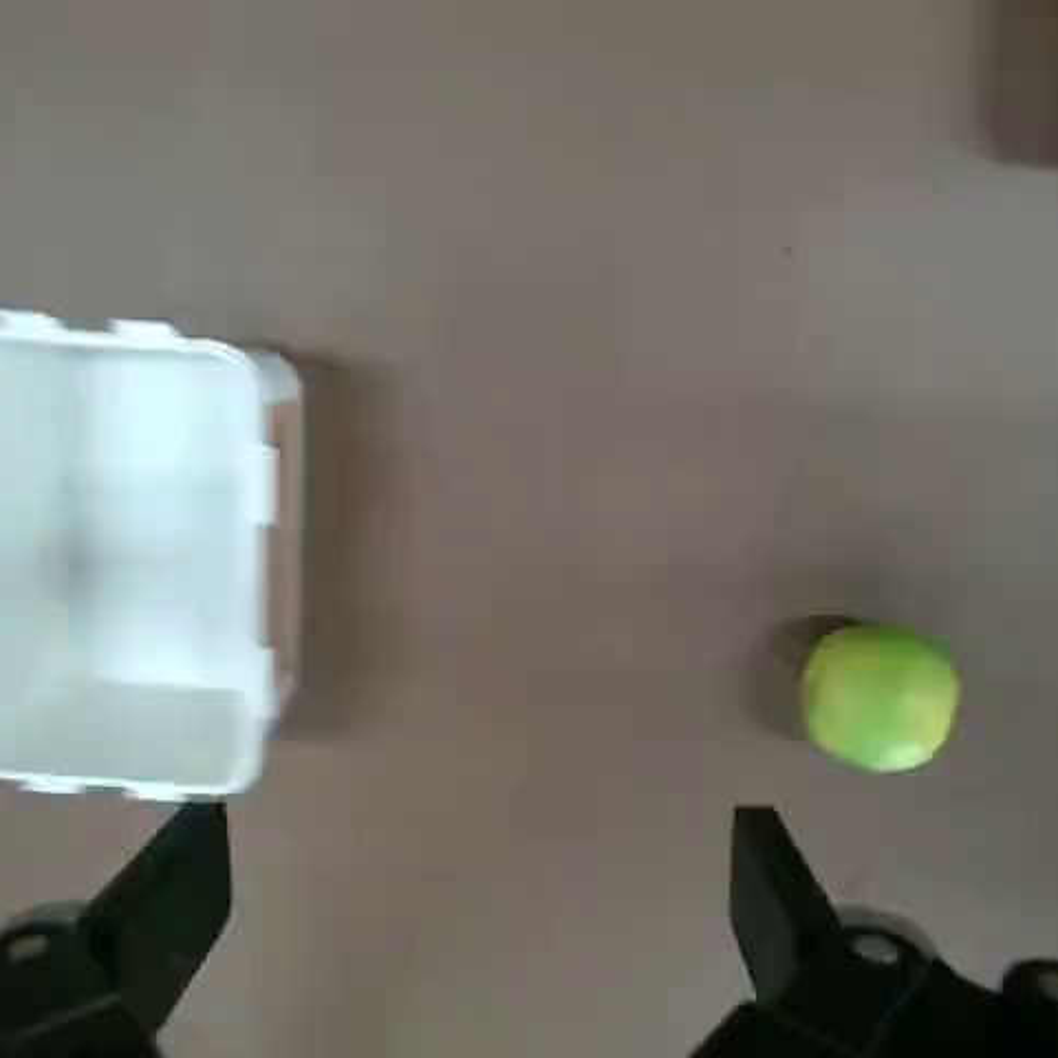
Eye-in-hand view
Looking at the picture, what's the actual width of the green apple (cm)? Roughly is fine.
A grasp on the green apple requires a jaw opening of about 8 centimeters.

